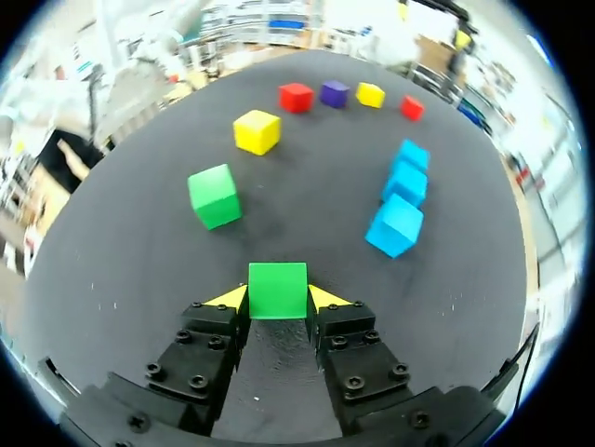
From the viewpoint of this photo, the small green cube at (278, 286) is 9.6 cm away.
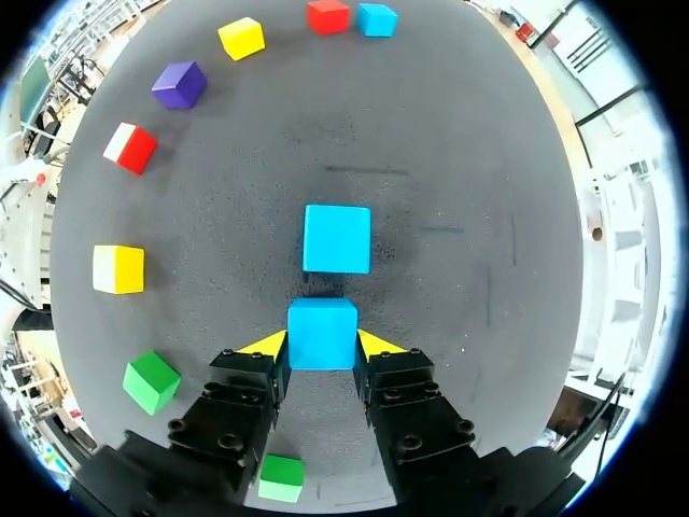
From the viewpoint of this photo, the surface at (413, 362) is 6.6 cm away.
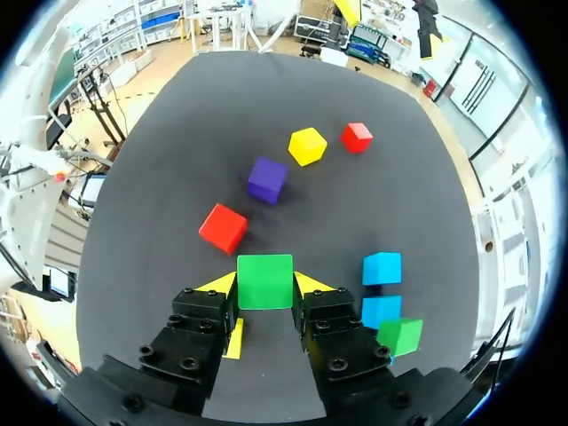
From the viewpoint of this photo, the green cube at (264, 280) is 9.5 cm away.
